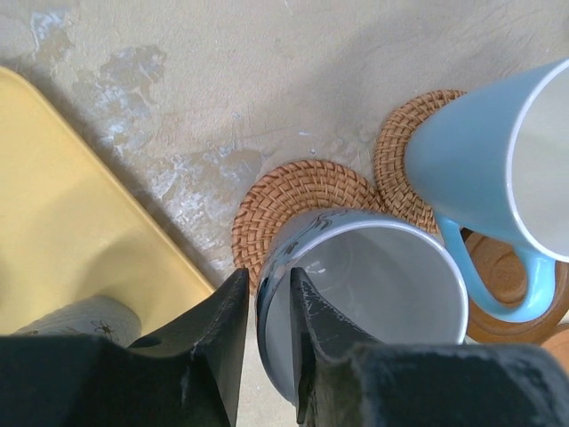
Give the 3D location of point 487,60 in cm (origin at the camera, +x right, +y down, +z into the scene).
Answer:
(13.7, -10.7, 23.6)

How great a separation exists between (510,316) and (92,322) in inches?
7.91

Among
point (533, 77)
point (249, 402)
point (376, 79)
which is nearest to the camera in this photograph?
point (533, 77)

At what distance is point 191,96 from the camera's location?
21.1 centimetres

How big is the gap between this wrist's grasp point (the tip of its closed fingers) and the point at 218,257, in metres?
0.089

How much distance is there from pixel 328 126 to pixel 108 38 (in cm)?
14.1

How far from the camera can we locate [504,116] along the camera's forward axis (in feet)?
0.433

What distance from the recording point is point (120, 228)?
0.213 metres

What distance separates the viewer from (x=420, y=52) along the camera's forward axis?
0.228 metres

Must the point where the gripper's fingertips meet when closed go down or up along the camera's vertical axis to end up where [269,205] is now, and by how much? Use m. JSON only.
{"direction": "up", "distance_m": 0.032}

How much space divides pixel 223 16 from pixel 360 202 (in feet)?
0.472

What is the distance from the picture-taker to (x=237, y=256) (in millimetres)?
226

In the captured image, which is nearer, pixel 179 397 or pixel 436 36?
pixel 179 397

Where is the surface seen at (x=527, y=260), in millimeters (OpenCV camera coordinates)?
(104, 19, 149)

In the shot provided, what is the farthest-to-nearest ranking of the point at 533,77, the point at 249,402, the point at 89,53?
the point at 249,402 → the point at 89,53 → the point at 533,77

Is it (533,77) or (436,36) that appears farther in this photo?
(436,36)

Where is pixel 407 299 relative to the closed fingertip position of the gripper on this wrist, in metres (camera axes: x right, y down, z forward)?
(0.065, 0.015, 0.017)

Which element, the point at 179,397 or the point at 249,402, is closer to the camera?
the point at 179,397

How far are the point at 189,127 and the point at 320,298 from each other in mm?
152

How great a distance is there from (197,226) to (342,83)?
0.132m

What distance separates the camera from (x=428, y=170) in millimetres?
188

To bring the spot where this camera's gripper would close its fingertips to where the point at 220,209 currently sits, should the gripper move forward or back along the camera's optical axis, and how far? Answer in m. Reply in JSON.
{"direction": "forward", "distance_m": 0.076}

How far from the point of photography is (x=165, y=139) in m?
0.212

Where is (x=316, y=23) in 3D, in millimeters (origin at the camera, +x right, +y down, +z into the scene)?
(17, -121, 215)

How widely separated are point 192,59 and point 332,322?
0.609 feet

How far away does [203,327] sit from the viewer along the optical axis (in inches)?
3.24

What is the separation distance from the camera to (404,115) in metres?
0.229
